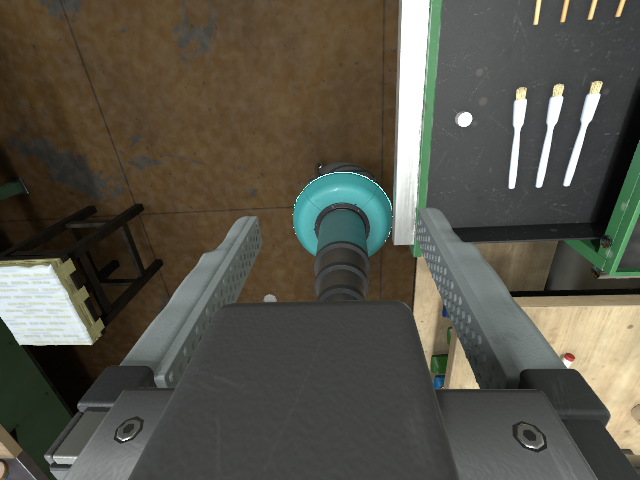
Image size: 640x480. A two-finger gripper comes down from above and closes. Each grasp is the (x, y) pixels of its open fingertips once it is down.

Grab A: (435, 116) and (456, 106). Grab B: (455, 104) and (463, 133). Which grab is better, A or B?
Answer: B

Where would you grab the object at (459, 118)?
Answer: [[454, 131], [469, 104]]

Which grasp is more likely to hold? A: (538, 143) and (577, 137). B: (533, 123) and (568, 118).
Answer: B

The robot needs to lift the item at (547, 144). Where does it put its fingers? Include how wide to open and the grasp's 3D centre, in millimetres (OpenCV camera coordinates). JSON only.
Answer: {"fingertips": [[529, 140], [566, 137]], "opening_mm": 58, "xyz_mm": [376, -167, 532]}

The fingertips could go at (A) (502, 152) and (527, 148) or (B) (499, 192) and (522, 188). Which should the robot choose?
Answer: A

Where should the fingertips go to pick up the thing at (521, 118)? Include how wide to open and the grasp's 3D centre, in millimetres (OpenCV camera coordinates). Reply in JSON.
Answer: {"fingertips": [[504, 143], [526, 139]], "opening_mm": 34, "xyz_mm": [325, -164, 538]}

